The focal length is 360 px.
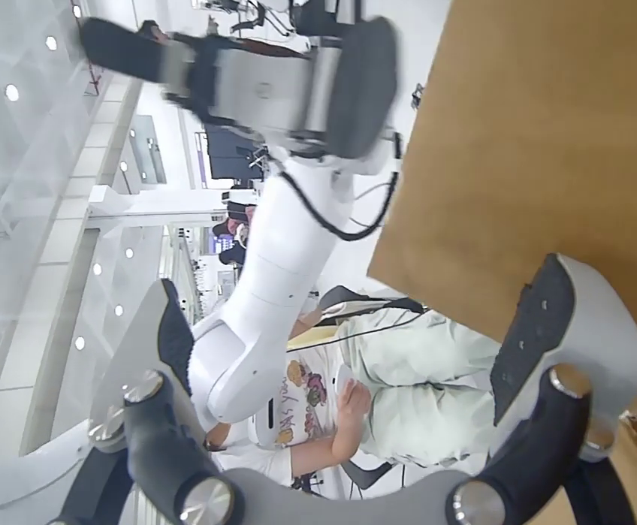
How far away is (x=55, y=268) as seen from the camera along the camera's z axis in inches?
211.33

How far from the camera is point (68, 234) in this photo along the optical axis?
221.13 inches

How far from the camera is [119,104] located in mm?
6123

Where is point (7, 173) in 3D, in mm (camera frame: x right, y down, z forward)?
(-4060, -1166, 4856)

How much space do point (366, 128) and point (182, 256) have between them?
253.70 inches

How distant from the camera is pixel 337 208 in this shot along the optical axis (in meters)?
0.306

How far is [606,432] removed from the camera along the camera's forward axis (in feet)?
0.217

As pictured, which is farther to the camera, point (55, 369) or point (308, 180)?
point (55, 369)

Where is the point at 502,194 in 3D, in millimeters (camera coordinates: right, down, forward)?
(60, -23, 110)

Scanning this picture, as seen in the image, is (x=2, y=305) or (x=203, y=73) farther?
(x=2, y=305)

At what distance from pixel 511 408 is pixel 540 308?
0.027m

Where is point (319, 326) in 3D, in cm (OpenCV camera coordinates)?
(-0.2, 19.4, 110.5)

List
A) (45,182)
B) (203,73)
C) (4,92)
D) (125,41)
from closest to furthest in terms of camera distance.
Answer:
(125,41)
(203,73)
(4,92)
(45,182)

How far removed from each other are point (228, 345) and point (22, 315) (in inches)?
236.39

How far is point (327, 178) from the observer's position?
293 millimetres

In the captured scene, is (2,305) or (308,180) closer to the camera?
(308,180)

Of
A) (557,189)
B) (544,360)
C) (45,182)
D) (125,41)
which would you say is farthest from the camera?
(45,182)

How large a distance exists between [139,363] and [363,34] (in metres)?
0.146

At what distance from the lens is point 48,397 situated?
15.101ft

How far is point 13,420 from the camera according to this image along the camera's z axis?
4.206 m

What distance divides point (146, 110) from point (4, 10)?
2.092 metres

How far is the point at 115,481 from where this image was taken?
0.077m

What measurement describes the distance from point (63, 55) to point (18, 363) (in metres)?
4.559
